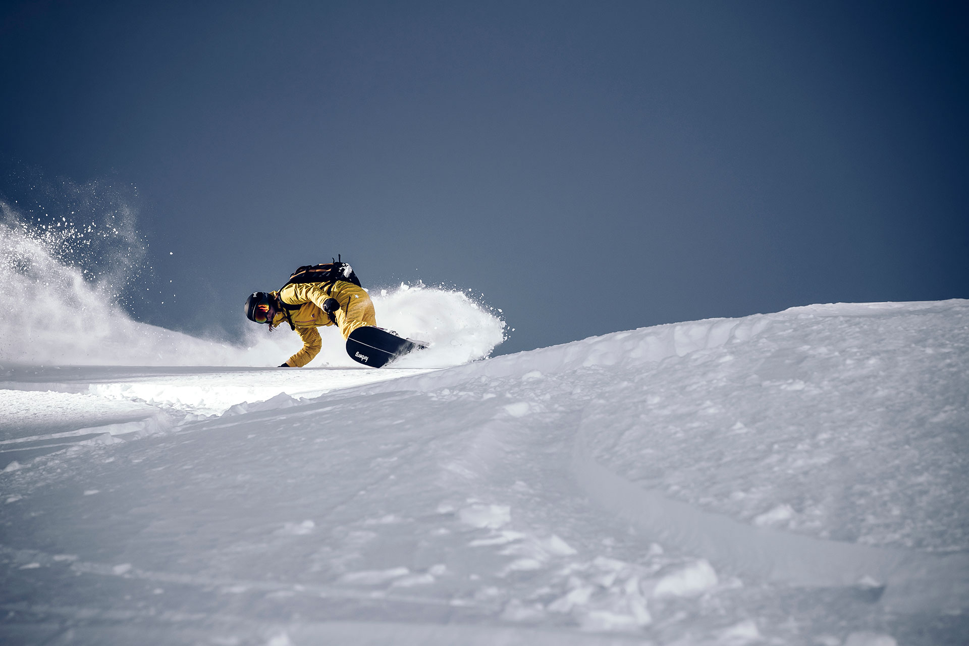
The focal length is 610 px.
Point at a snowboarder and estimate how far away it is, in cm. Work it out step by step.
Location: (312, 312)
Endpoints: (246, 316), (372, 308)
Size in the image = √((372 − 246)² + (316 − 308)²) = 126 px
Real size ≈ 96.1 cm
Depth = focal length × real size / size in the image = 610 × 96.1 / 126 = 465.2 cm
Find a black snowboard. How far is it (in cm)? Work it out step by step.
Location: (378, 346)
Endpoints: (347, 345), (425, 346)
Size in the image = √((425 − 347)² + (346 − 345)²) = 78 px
Real size ≈ 55.6 cm
Depth = focal length × real size / size in the image = 610 × 55.6 / 78 = 434.8 cm
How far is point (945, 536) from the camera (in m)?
1.362
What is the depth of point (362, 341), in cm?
432.7
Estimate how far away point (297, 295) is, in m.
4.683
